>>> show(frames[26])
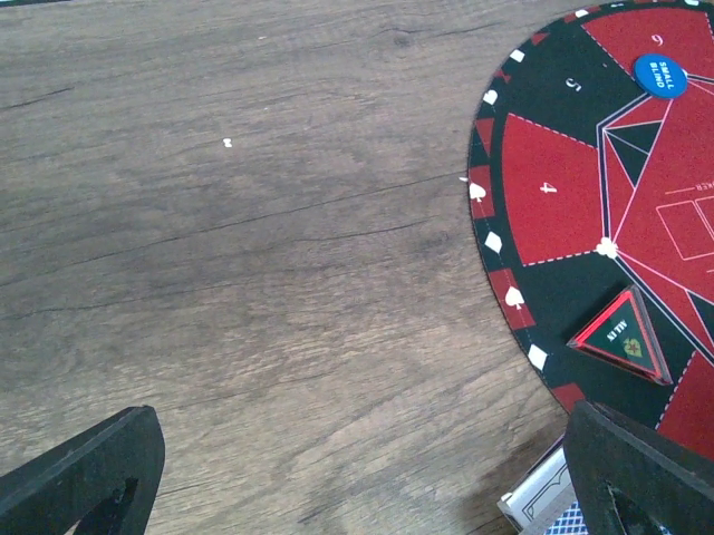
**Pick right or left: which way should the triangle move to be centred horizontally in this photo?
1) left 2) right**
1)

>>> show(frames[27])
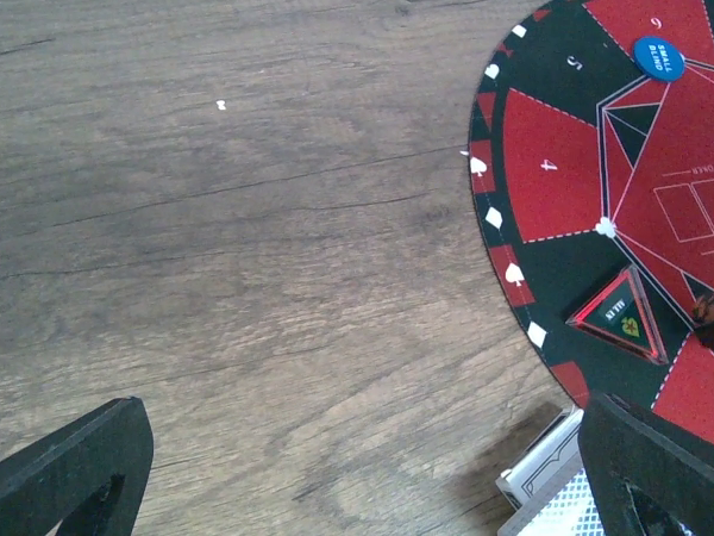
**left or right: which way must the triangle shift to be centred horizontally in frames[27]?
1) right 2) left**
2)

